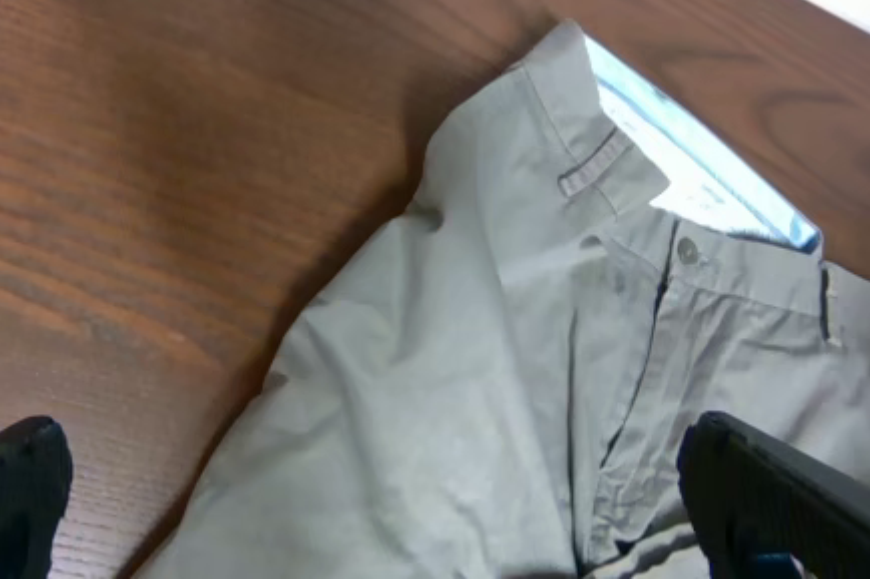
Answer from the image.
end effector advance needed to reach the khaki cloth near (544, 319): 21 centimetres
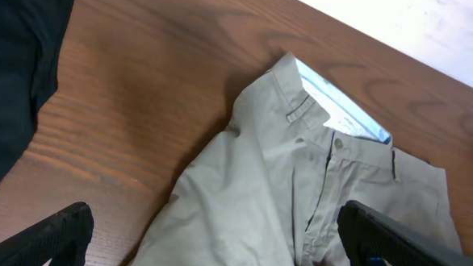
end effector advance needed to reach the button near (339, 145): 26 centimetres
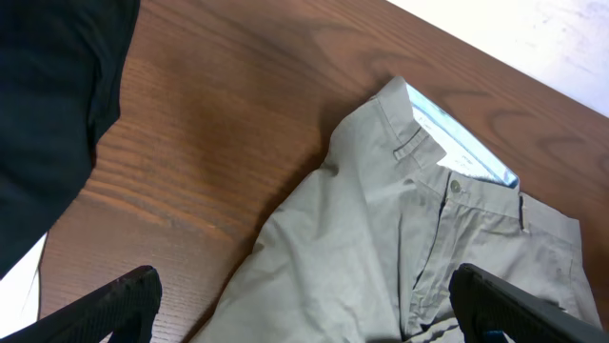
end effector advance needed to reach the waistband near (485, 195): 26 centimetres
